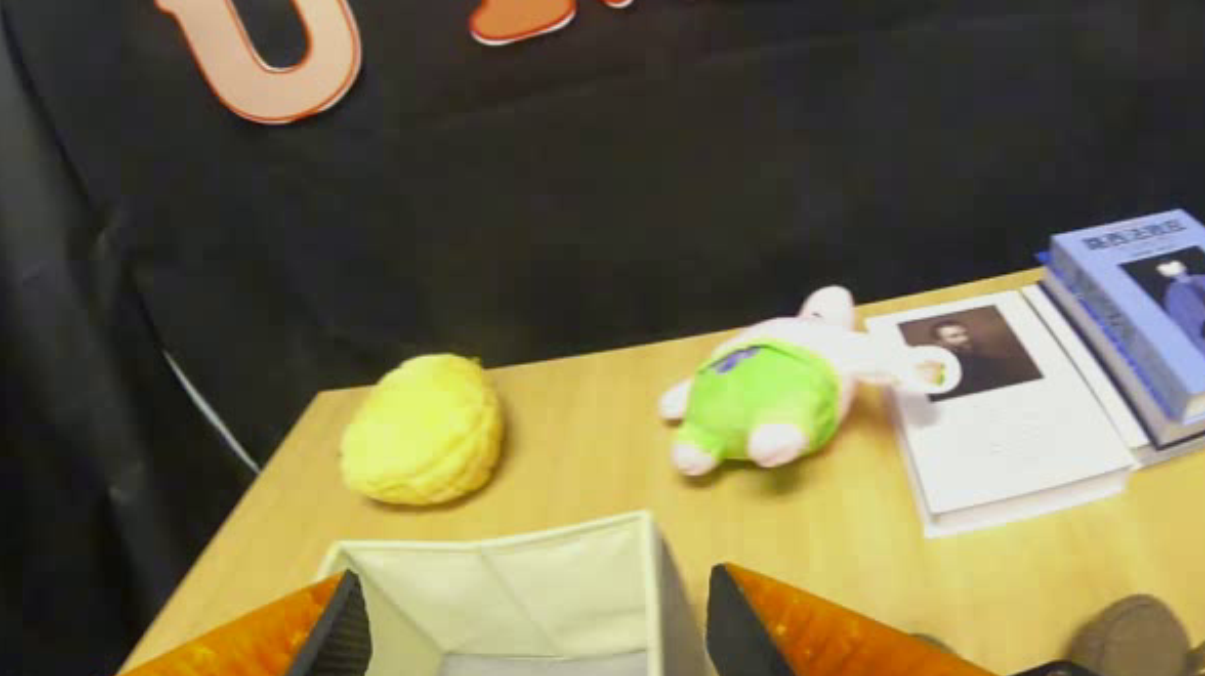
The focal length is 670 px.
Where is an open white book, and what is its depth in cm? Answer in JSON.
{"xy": [1007, 408], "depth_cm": 42.2}
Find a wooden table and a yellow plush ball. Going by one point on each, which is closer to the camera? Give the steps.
Wooden table: pixel (1046, 562), depth ≈ 31.8 cm
Yellow plush ball: pixel (425, 427), depth ≈ 58.9 cm
Compare the depths: 31.8 < 58.9
Closer: wooden table
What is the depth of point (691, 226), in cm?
76.7
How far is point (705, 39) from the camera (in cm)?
64.5
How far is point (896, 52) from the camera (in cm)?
59.4
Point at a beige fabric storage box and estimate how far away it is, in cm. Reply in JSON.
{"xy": [617, 586], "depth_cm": 32.8}
